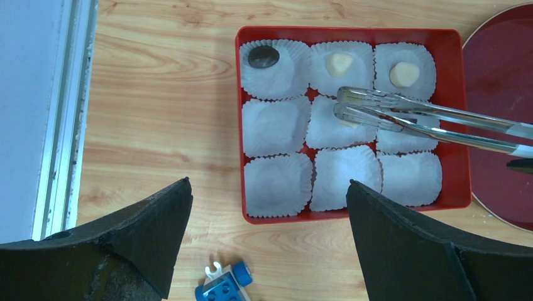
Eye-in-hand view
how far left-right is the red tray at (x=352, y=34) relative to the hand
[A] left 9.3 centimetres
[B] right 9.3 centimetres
[B] right 9.3 centimetres
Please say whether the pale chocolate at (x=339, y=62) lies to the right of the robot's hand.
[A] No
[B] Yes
[B] Yes
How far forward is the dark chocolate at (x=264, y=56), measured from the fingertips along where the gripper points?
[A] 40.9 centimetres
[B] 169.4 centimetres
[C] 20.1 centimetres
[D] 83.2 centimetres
[C] 20.1 centimetres
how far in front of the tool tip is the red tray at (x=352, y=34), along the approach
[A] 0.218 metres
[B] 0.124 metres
[A] 0.218 metres
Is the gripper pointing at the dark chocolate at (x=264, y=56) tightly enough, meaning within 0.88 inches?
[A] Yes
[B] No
[B] No
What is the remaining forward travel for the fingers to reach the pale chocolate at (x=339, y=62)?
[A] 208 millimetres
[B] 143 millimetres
[A] 208 millimetres
